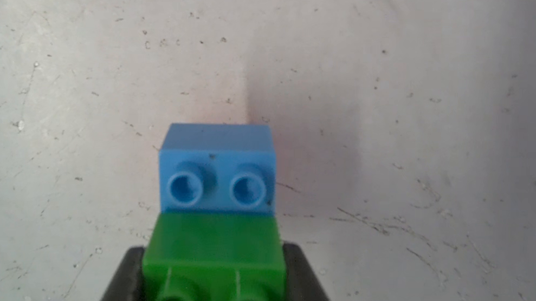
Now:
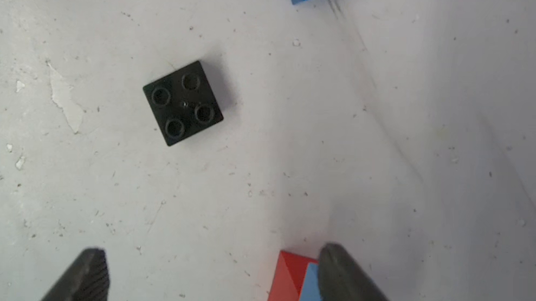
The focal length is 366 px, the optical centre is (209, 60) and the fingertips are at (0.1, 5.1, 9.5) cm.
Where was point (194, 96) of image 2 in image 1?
out of view
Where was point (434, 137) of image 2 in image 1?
out of view
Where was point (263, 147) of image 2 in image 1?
out of view
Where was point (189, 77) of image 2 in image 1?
out of view
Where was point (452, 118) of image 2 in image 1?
out of view
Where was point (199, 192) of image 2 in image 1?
[80, 48]
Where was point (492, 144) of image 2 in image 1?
out of view
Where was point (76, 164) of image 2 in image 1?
out of view
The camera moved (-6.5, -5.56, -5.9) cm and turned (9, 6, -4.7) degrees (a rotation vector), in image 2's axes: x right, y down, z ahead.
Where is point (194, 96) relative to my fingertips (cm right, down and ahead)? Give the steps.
Match in image 1: out of view, so can't triangulate
Depth by eye ≈ 18.5 cm
Right of the camera = (x - centre x) · depth / focal length = (194 - 209) · 18.5 / 366 = -0.8 cm
Down from the camera = (y - centre y) · depth / focal length = (96 - 60) · 18.5 / 366 = 1.8 cm
From the fingertips = (right, down, depth) - fingertips = (-0.8, 1.8, 18.5) - (0.1, 5.1, 9.5) = (-0.9, -3.3, 9.0) cm
Between the fingers? no
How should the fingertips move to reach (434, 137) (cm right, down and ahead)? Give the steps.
Match in image 1: out of view, so can't triangulate
Depth by eye ≈ 21.0 cm
Right of the camera ≈ 12.9 cm
Down from the camera ≈ 4.2 cm
From the fingertips = (right, down, depth) - fingertips = (12.9, 4.2, 21.0) - (0.1, 5.1, 9.5) = (12.8, -0.9, 11.5) cm
Between the fingers? no
